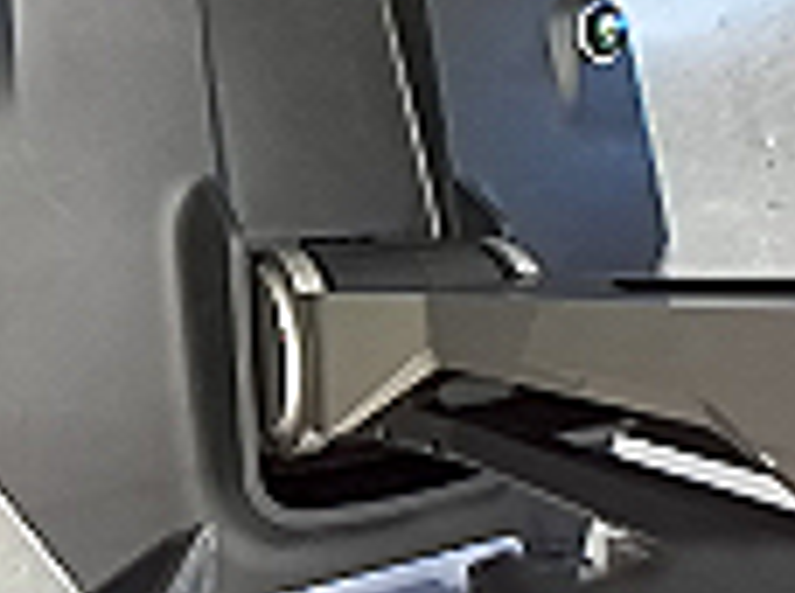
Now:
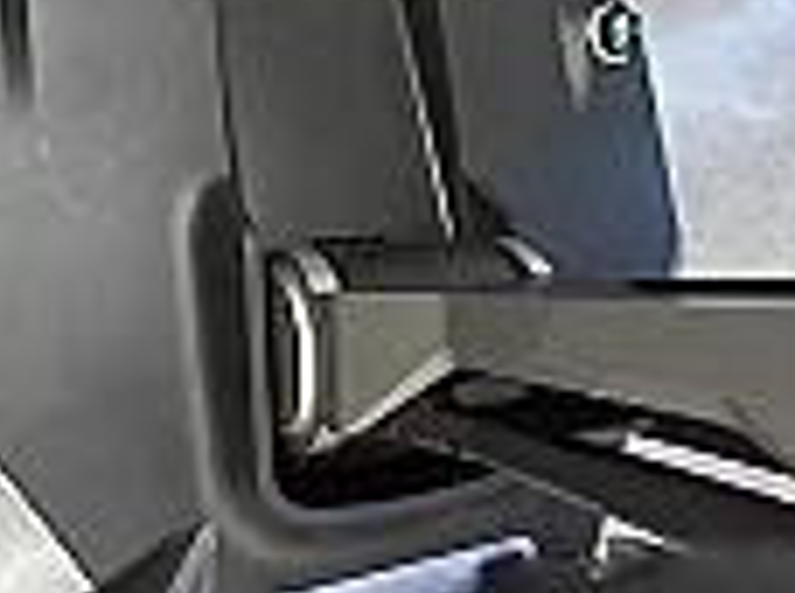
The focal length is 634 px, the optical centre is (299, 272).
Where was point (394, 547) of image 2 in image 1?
[385, 547]
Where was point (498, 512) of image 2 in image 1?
[486, 512]
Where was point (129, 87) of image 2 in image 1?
[114, 87]
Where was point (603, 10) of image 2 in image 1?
[589, 10]
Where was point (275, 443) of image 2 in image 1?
[261, 444]
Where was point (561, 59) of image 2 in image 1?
[548, 58]
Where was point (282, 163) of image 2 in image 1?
[269, 163]
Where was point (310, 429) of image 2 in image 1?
[296, 429]
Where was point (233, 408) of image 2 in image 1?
[220, 409]
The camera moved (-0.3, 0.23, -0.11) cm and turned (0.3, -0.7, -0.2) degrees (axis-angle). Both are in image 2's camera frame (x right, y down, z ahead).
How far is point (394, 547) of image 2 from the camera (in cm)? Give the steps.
Match in image 1: (385, 547)
Lens distortion: small
Corrected for the turn = (385, 547) rotated by (-0.3, 0.7, 0.2) degrees = (392, 552)
Parallax in y = 552 − 547 = 5 px, too small to triangulate
Estimated depth ≈ 42.8 cm
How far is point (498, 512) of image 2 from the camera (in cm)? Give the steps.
Match in image 1: (486, 512)
Lens distortion: small
Corrected for the turn = (486, 512) rotated by (-0.3, 0.7, 0.2) degrees = (494, 517)
Parallax in y = 517 − 512 = 5 px, too small to triangulate
Estimated depth ≈ 46.8 cm
